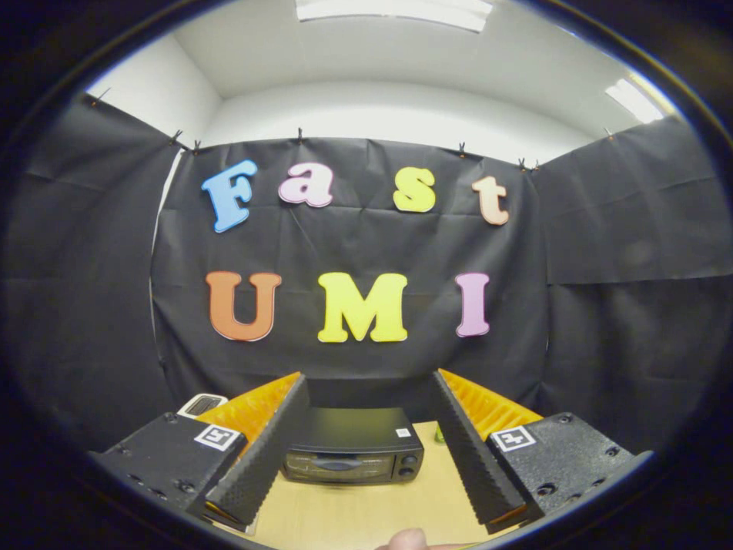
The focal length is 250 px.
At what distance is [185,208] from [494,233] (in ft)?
4.829

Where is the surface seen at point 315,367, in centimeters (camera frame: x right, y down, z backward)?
(-19.3, 39.2, -85.3)

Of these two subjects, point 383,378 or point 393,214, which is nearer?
point 383,378

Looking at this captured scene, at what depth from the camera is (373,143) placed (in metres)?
1.085

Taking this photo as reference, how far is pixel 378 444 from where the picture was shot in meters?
0.423

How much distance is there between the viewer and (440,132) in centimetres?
117.3

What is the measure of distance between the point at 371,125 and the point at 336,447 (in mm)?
1574

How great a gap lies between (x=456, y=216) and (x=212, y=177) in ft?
3.929

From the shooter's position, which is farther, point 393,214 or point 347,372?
point 393,214

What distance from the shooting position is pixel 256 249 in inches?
36.26

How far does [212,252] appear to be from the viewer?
0.890 meters

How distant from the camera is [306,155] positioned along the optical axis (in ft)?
3.417

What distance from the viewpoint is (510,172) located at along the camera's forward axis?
1108mm

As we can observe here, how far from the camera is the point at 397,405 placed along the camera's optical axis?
85.0cm

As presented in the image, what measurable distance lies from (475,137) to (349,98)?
2.792 ft

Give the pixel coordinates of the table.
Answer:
(366, 514)

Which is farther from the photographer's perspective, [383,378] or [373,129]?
[373,129]

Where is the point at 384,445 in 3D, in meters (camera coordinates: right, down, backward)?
(0.036, 0.432, -0.420)
